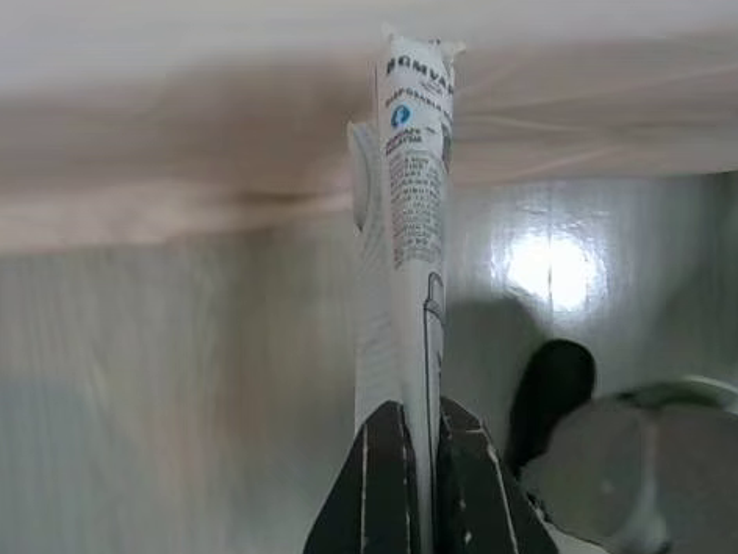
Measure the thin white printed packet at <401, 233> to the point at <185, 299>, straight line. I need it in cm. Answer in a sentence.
It's about 60.7cm.
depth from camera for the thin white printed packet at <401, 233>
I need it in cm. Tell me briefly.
Estimated at 12.0cm.
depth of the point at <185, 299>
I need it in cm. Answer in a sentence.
The depth is 69.1cm.
